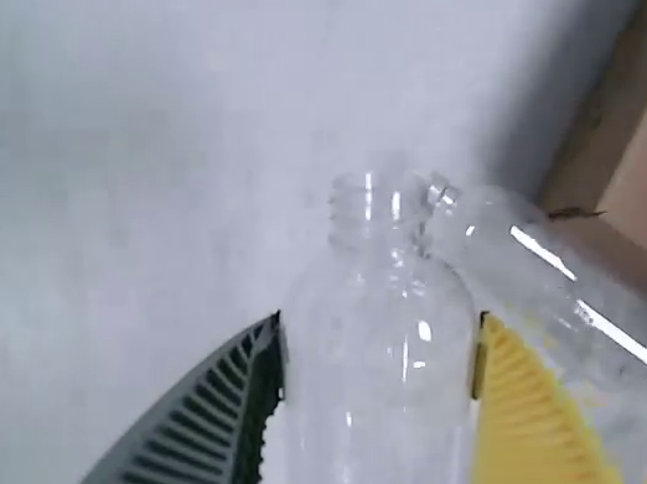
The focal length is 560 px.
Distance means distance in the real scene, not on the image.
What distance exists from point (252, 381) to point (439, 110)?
15.9 centimetres

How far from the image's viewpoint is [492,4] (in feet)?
0.760

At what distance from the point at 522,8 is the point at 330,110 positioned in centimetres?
9.2

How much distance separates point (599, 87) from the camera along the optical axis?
23.6 centimetres

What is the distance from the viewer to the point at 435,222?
23.1 cm

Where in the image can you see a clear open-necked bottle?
(383,261)

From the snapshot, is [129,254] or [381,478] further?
[129,254]

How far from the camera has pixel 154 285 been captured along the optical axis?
21.9 cm

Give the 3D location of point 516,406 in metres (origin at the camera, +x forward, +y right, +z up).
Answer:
(0.100, 0.035, -0.030)

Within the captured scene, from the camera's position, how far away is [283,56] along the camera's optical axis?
22.6 cm

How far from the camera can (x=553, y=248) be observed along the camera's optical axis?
235mm

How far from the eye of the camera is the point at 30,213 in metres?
0.217

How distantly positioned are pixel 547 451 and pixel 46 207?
0.197 meters

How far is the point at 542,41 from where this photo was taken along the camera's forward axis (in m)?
0.234

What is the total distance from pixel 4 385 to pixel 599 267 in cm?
24.0

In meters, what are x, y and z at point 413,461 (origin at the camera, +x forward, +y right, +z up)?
(0.114, 0.018, -0.045)

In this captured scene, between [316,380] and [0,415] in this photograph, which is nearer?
[316,380]
